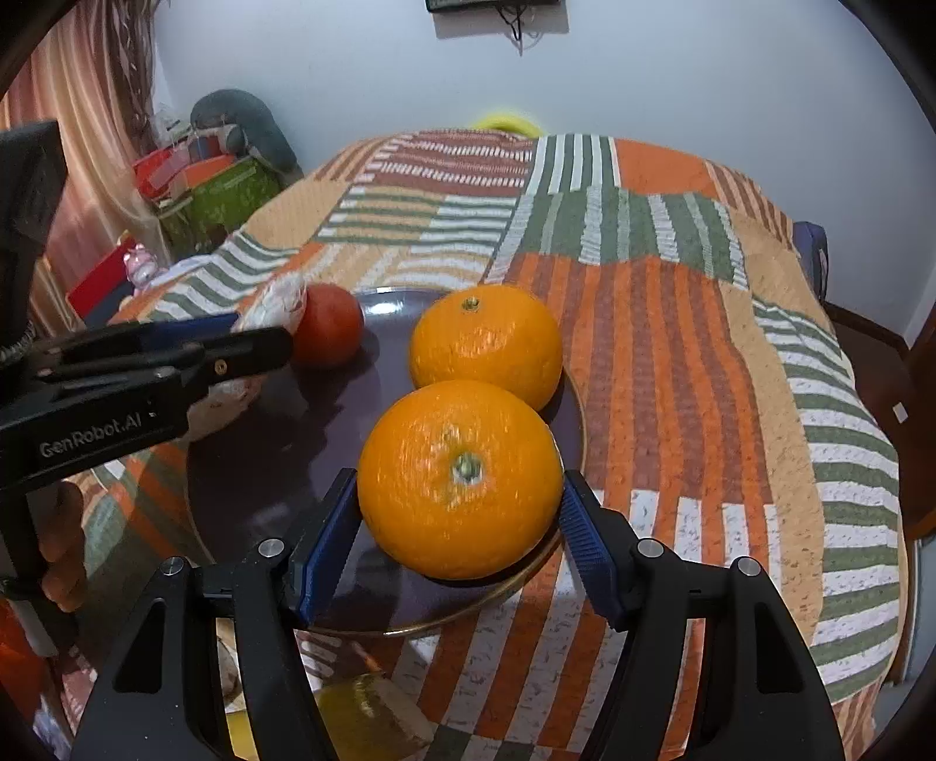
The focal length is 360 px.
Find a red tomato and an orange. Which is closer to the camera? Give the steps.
Red tomato: pixel (326, 339), depth ≈ 17.3 cm
Orange: pixel (460, 471), depth ≈ 9.1 cm
Depths: 9.1 < 17.3
Answer: orange
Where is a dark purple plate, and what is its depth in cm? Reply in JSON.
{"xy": [268, 466], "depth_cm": 15.9}
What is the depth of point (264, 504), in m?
0.144
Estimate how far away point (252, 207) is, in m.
1.190
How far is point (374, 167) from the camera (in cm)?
38.4
